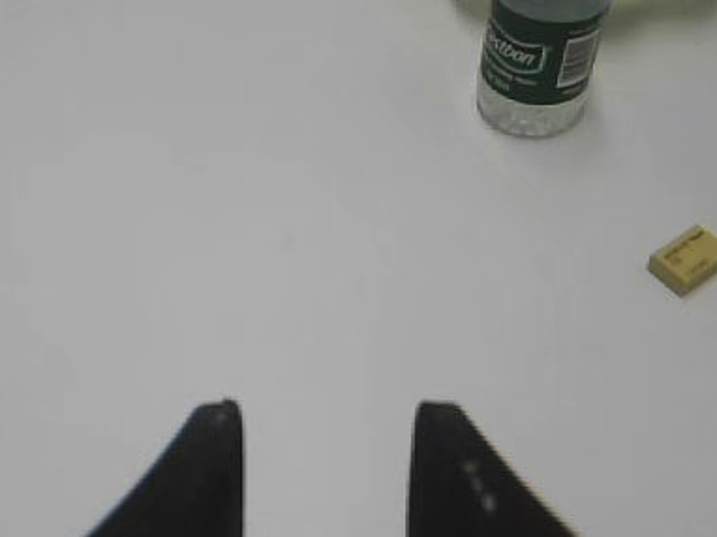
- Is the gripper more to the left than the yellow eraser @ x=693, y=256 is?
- yes
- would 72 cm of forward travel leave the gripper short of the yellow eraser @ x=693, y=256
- no
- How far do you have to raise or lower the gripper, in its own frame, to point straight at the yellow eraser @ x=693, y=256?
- down 9.6 cm
